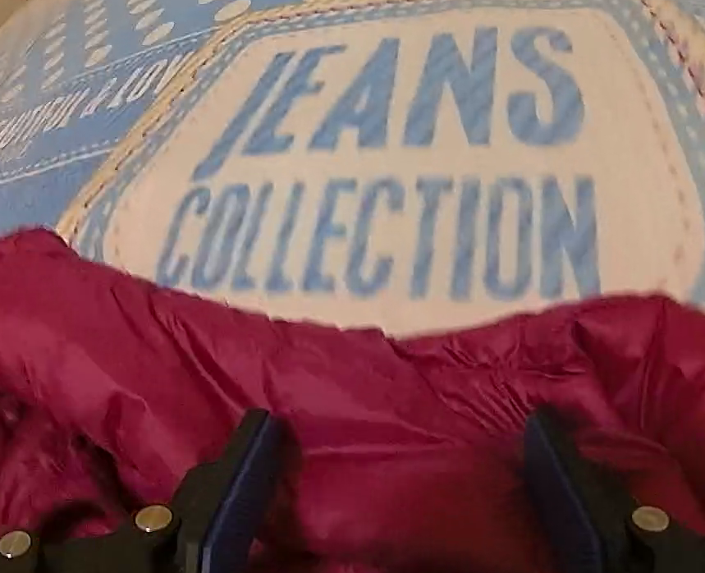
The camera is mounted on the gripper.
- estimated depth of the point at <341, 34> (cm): 26.7
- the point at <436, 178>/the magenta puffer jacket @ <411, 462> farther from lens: point at <436, 178>
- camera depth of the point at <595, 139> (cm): 17.2
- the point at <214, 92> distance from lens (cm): 26.7
